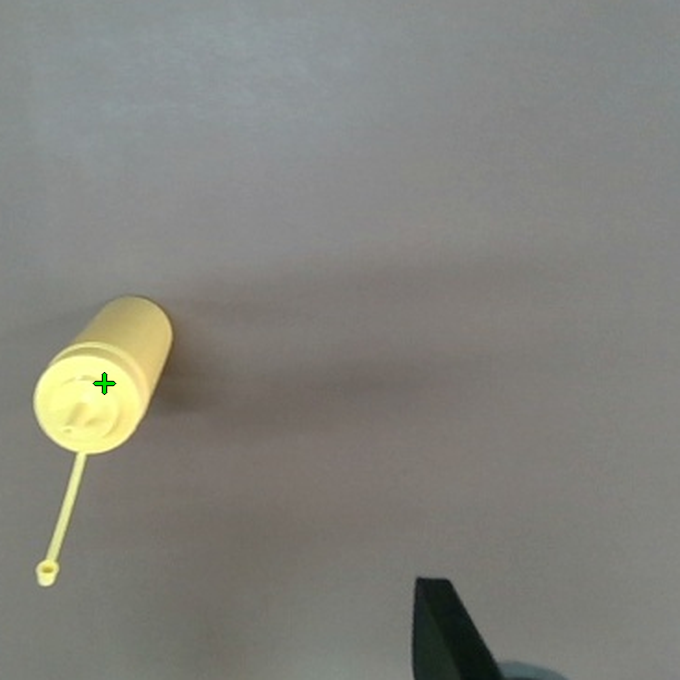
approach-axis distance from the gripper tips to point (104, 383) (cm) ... 24.8
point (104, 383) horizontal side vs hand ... left
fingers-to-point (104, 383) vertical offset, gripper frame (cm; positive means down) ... -0.2
